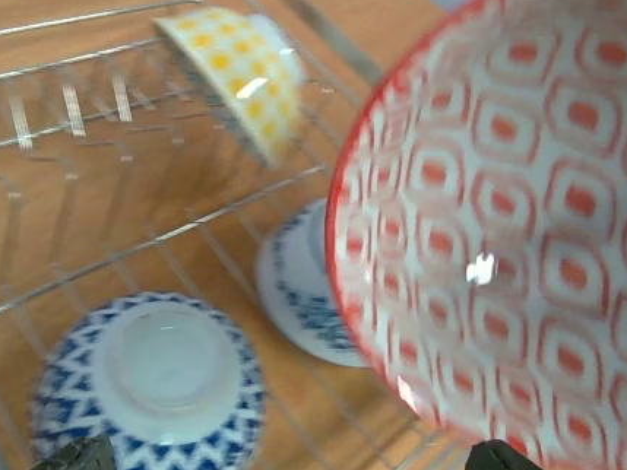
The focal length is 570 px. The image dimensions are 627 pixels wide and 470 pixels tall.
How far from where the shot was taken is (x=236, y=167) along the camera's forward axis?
44.1 cm

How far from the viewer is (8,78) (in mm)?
420

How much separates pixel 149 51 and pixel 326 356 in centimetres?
31.2

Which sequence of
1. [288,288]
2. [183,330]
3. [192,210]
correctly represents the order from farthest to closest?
[192,210] > [288,288] > [183,330]

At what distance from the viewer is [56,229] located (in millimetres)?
356

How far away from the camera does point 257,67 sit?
1.085 feet

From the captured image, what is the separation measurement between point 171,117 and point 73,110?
0.073m

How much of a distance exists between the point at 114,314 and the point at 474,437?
0.560 feet

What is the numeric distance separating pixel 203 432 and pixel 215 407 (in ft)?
0.038

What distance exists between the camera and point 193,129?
452 millimetres

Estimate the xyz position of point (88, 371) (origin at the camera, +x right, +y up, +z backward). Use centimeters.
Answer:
(-9.7, -5.9, -23.9)

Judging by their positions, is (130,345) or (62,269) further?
(62,269)

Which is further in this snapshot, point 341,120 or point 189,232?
point 341,120

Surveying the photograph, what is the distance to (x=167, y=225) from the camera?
38.7 centimetres

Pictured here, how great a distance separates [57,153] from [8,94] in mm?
67

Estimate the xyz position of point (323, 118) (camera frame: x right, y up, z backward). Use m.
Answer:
(0.009, 0.102, -0.514)

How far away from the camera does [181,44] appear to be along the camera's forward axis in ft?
1.036

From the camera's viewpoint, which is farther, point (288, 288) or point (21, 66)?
point (21, 66)

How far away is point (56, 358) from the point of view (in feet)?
0.823

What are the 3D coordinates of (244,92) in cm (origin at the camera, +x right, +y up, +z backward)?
(-3.9, 8.0, -32.4)

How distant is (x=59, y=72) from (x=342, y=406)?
33.0 cm

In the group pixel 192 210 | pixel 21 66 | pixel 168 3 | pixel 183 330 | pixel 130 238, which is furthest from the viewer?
pixel 168 3

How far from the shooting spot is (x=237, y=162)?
1.459ft
